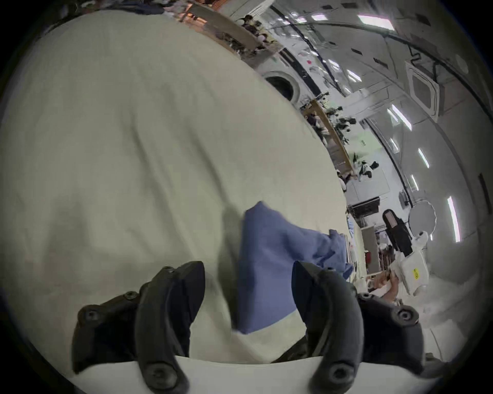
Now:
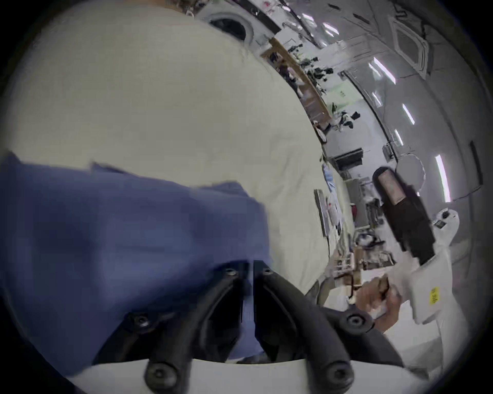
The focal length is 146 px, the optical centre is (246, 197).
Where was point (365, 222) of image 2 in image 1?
[378, 269]
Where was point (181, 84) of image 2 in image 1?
[298, 171]
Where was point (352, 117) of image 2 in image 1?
[371, 167]
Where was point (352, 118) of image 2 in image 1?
[371, 168]
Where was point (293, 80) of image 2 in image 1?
[320, 129]
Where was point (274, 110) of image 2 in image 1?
[324, 180]
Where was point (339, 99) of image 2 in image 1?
[360, 148]
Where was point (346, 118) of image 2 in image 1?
[365, 168]
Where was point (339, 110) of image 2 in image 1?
[360, 160]
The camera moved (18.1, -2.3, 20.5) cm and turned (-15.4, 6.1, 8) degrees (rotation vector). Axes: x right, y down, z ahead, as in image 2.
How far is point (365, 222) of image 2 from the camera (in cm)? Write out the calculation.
Same point in image 1: (378, 269)
Lens distortion: too large to triangulate
Estimated depth ~ 279.0 cm
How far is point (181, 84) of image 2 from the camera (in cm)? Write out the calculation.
Same point in image 1: (298, 171)
Lens distortion: too large to triangulate
Estimated depth ~ 16.0 cm
